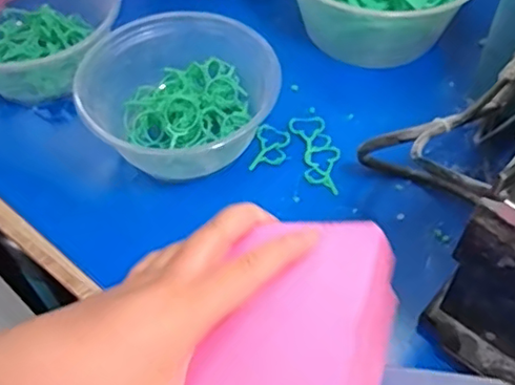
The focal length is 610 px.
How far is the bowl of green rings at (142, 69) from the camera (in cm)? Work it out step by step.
Endpoints: (73, 93), (280, 93)
Physical size ≈ 15.1 cm
Size in pixels = 280 - 73 = 207 px
Distance from the camera = focal length · physical size / size in pixels = 610 · 15.1 / 207 = 44.5 cm
